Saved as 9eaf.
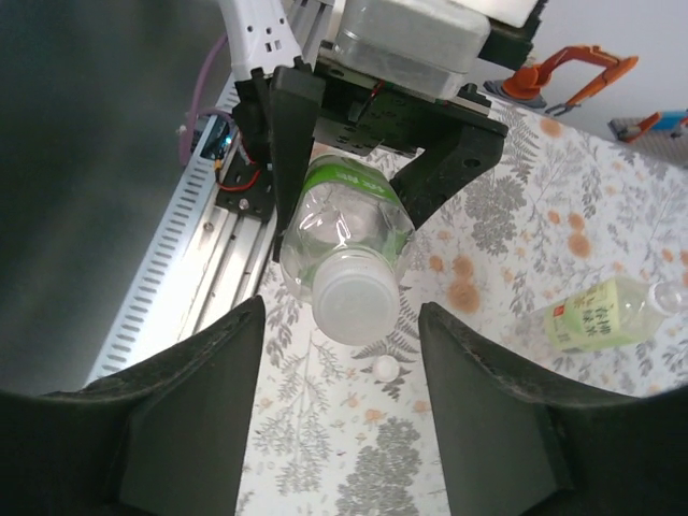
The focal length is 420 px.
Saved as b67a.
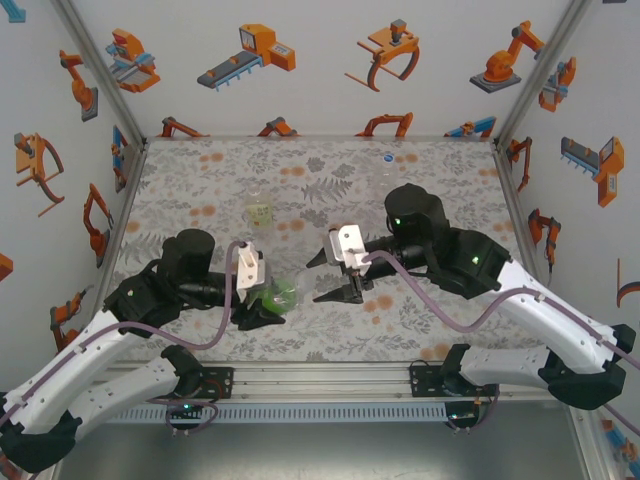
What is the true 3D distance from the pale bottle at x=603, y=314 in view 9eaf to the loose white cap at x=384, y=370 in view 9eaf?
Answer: 236 millimetres.
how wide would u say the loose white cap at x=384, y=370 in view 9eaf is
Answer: 34 millimetres.
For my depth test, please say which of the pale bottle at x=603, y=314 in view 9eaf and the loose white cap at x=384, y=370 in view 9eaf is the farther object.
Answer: The loose white cap.
